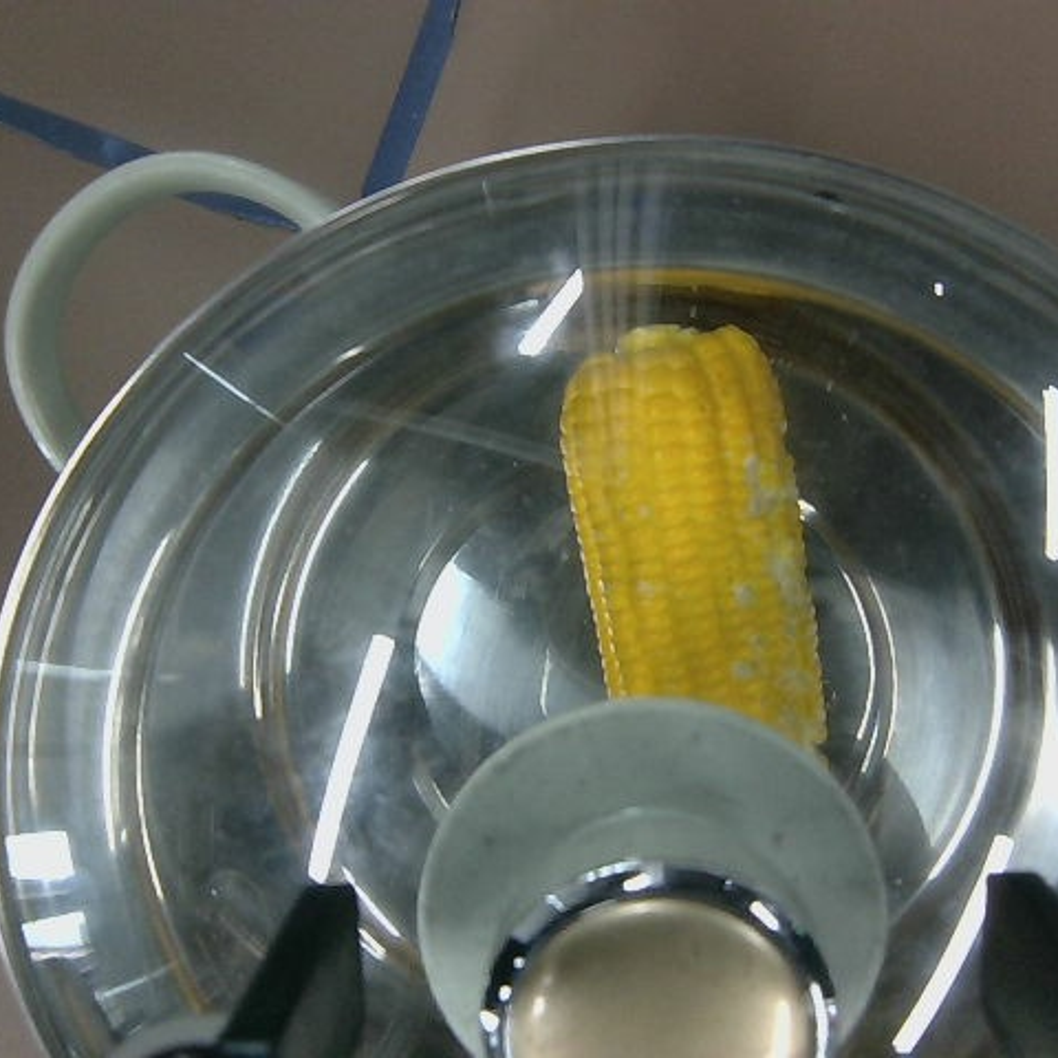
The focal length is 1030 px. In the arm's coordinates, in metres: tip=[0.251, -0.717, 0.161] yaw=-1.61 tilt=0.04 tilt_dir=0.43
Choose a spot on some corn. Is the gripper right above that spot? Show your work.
Corn: at (679, 472)
Going straight down, the gripper lands at: (663, 898)
Error right in the image: about 0.007 m
Error up in the image: about 0.064 m
Image right, in the arm's axes = (cos(yaw), sin(yaw)) = (cos(-1.61), sin(-1.61)) = (-0.039, -0.999)
Image up, in the arm's axes = (-sin(yaw), cos(yaw)) = (0.999, -0.039)
Move = error right * image right + error up * image up = 0.007 * (-0.039, -0.999) + 0.064 * (0.999, -0.039) = (0.064, -0.009) m
Target = tip + move = (0.251, -0.717) + (0.064, -0.009) = (0.315, -0.726) m
Distance to move = sqrt(0.064^2 + (-0.009)^2) = 0.065 m
Lined up (within 0.02 m)? 0.065 >= 0.02, so no
